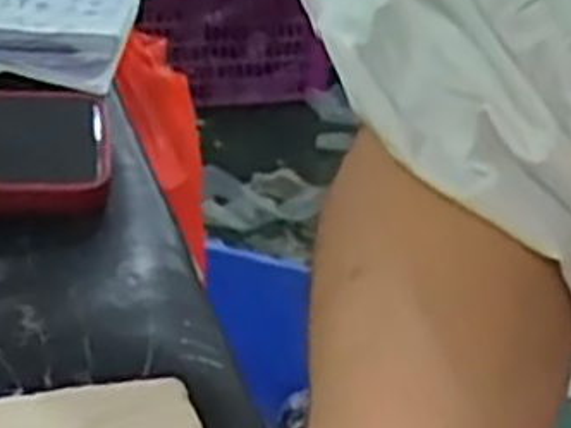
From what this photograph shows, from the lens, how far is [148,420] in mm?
326

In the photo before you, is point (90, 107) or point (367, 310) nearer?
point (367, 310)

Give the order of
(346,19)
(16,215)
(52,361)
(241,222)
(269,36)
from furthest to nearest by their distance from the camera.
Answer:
(269,36), (241,222), (16,215), (52,361), (346,19)

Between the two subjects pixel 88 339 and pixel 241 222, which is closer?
pixel 88 339

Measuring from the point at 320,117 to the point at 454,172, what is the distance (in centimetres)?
216.3

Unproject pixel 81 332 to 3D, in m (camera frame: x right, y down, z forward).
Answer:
(-0.068, 0.040, 0.387)

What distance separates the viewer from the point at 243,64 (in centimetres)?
231.6

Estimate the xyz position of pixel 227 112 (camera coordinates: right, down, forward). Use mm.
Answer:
(-118, -208, 2369)

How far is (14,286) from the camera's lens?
0.411m

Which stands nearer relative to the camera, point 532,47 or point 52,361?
point 532,47

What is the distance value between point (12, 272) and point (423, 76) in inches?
6.94

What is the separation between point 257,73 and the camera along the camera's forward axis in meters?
2.337

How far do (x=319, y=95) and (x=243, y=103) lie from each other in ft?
0.540

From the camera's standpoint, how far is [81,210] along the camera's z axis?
0.446 m

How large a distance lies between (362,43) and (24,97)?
0.238 metres

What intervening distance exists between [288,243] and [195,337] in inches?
58.91

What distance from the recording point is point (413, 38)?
1.099ft

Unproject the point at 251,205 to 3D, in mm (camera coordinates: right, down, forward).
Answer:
(-57, -15, 1974)

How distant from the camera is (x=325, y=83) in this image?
2.439 metres

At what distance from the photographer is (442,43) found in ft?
1.102

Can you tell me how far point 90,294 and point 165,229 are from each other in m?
0.068

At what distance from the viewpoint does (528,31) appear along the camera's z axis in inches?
11.65

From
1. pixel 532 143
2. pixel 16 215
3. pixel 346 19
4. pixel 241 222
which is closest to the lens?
pixel 532 143
